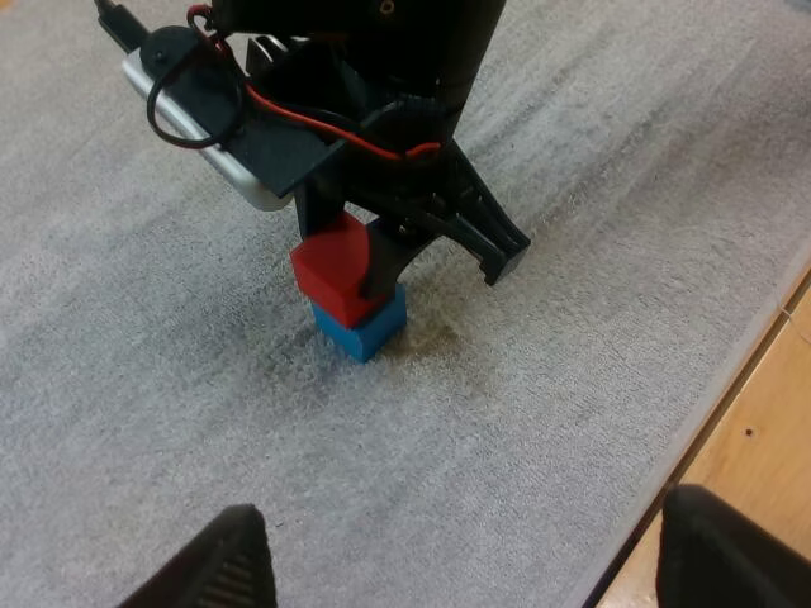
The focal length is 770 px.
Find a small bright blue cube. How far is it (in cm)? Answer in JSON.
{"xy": [361, 332], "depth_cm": 41.7}
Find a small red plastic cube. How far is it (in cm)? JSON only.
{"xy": [331, 267], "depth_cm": 37.2}
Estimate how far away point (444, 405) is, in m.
0.43
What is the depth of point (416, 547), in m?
0.39
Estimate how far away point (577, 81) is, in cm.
55.6
